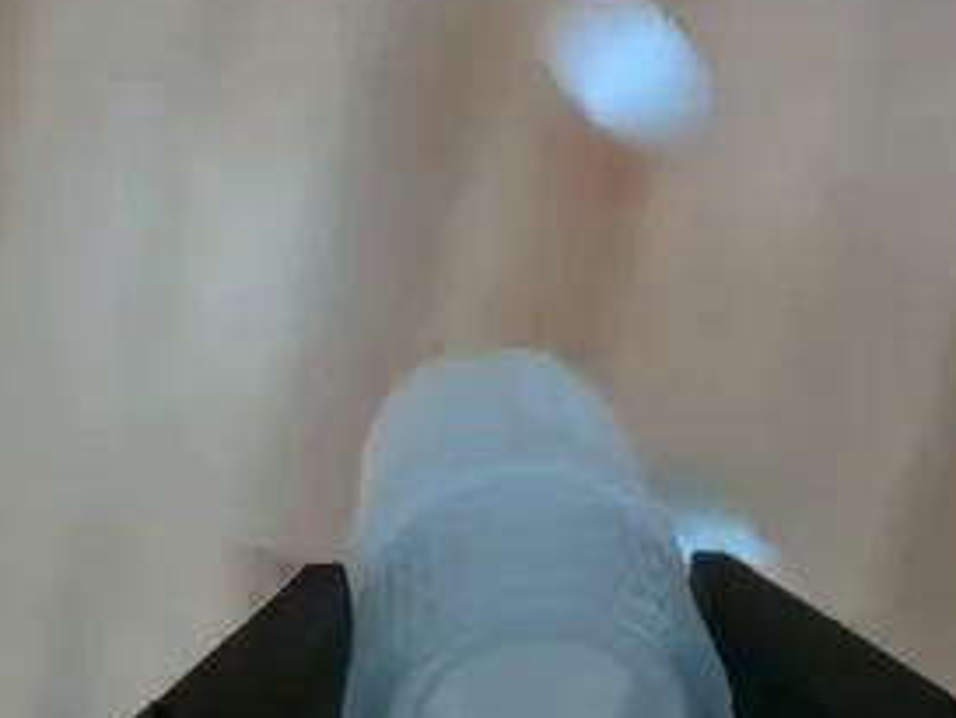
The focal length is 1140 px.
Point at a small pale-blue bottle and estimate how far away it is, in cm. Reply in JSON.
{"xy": [527, 639], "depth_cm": 8.7}
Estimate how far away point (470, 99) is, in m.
0.299
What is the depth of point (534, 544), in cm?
9.4
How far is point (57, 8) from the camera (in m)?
0.302
